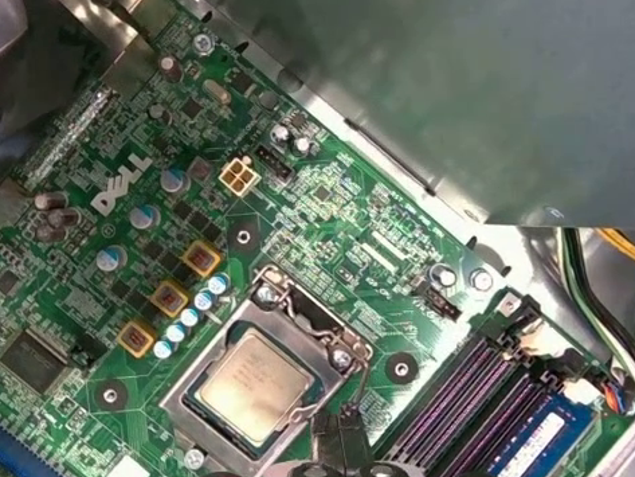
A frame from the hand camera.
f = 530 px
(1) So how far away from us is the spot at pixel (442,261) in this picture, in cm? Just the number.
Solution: 19.7
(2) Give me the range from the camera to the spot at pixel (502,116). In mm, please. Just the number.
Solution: 106
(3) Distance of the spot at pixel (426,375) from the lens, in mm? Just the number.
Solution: 198
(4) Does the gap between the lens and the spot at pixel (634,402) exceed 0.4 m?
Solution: no
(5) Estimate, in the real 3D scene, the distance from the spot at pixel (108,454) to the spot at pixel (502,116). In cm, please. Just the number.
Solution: 17.6
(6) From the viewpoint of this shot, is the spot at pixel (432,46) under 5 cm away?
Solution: no
